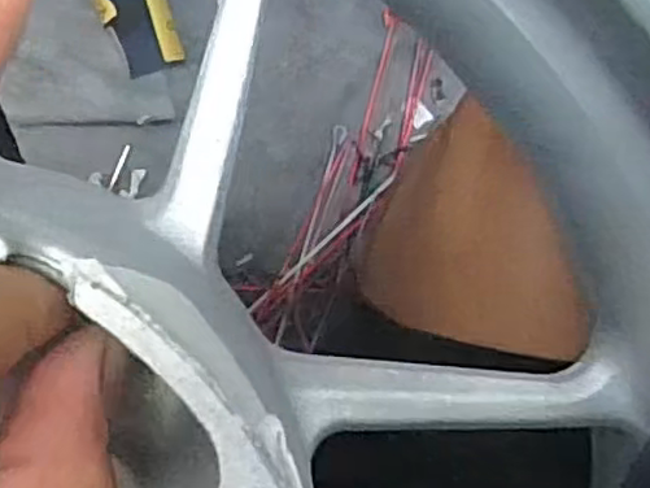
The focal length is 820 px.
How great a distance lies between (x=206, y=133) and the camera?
16.9 cm

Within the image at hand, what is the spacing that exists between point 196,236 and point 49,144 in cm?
53.2

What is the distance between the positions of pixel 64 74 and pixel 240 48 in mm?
521

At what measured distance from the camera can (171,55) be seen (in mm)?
641

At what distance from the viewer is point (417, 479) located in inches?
13.51

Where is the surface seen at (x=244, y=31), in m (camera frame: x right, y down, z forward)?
(-0.017, -0.045, 0.171)

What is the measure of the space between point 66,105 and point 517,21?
550 millimetres

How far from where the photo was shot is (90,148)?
66.5cm

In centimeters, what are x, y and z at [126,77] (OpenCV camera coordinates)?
(-16.6, -13.9, 65.5)

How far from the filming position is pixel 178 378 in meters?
0.111

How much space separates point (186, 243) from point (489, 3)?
7.7 cm

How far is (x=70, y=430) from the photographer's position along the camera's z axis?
0.357 feet

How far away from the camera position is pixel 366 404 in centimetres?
17.4

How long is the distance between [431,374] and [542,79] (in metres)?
0.065

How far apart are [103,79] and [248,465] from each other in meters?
0.586

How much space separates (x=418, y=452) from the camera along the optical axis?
1.129ft

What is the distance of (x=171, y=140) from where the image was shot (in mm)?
678

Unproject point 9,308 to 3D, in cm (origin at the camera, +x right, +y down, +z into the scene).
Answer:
(-4.0, 0.8, 10.0)
